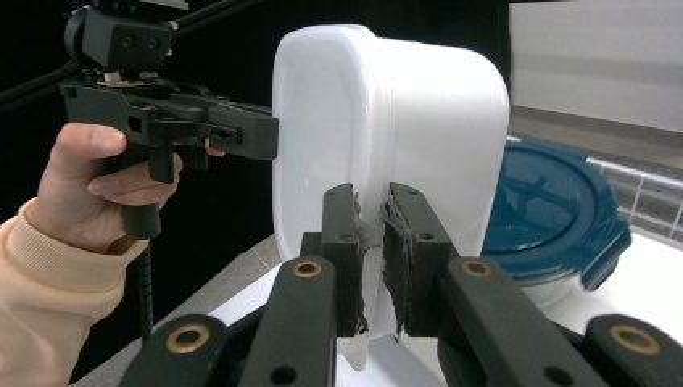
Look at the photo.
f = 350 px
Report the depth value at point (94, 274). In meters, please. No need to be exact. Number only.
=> 0.27
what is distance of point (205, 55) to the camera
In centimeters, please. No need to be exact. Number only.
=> 102
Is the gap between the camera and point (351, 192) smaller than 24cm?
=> Yes.
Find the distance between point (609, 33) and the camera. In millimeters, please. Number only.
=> 1259
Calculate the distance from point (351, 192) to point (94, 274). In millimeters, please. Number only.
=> 267
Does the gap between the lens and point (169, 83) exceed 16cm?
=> Yes.
